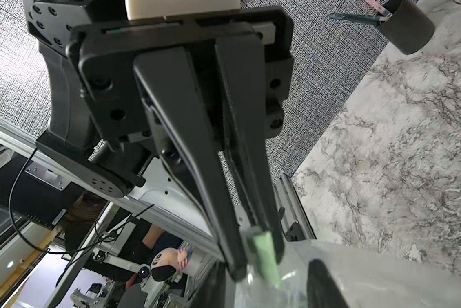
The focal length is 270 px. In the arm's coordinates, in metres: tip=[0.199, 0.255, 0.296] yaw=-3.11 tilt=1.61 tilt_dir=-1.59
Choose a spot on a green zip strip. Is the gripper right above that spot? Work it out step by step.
Green zip strip: pixel (263, 250)
Spot straight below the gripper: (270, 279)
Error right in the image: about 0.008 m (measured in the arm's xy plane; from this camera angle, the point appears left of the landing spot)
Error up in the image: about 0.001 m
Image right, in the arm's axes = (cos(yaw), sin(yaw)) = (cos(-3.11), sin(-3.11)) = (-1.000, -0.032)
Image up, in the arm's axes = (-sin(yaw), cos(yaw)) = (0.032, -1.000)
Move = error right * image right + error up * image up = 0.008 * (-1.000, -0.032) + 0.001 * (0.032, -1.000) = (-0.008, -0.001) m
Target = tip + move = (0.199, 0.255) + (-0.008, -0.001) = (0.191, 0.254) m
Length of the move = sqrt((-0.008)^2 + (-0.001)^2) = 0.008 m
Lined up (within 0.02 m)? 0.008 < 0.02, so yes
